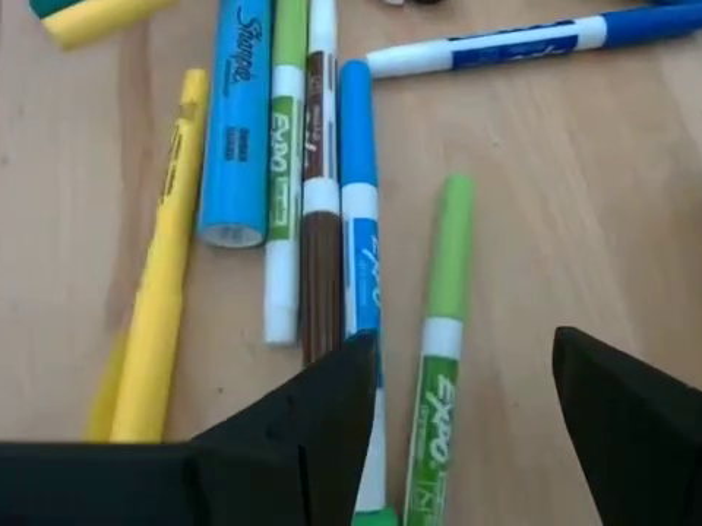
how far left or right do the fingers have to go to be in line with the green marker located at (442, 336)
Use m.
left by 0.003 meters

what's the forward distance to the green marker located at (442, 336) from the fingertips along the approach axis
Use m.
around 0.021 meters

